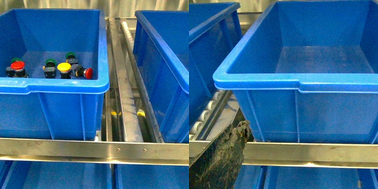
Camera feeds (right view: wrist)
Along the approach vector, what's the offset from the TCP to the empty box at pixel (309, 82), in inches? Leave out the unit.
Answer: 3.6
